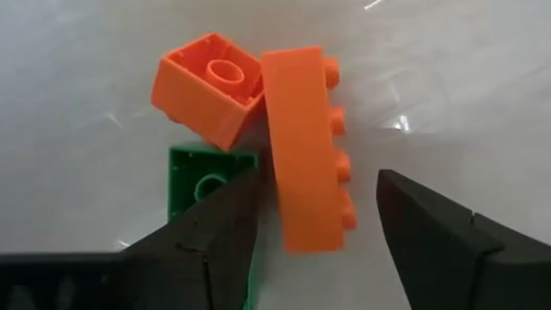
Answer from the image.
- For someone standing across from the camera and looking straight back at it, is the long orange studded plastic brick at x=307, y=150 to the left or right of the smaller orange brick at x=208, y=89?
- left
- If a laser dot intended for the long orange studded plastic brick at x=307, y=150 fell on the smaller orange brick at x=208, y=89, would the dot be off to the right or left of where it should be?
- left
